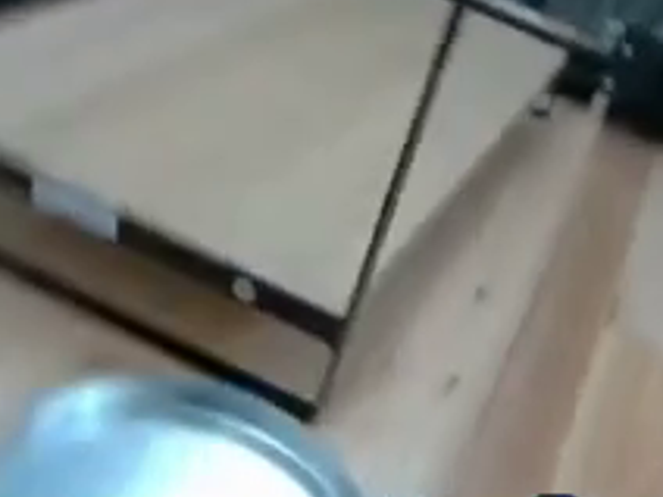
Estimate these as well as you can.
Q: Of pixel (620, 279) and pixel (564, 54), which lies nearer to the camera?
[A] pixel (620, 279)
[B] pixel (564, 54)
A: A
Q: Of pixel (451, 395) and pixel (298, 464), which lies nearer to the camera?
[A] pixel (298, 464)
[B] pixel (451, 395)
A: A
Q: Of pixel (611, 232) and pixel (14, 101), which lies nearer to the camera?
[A] pixel (14, 101)
[B] pixel (611, 232)
A: A
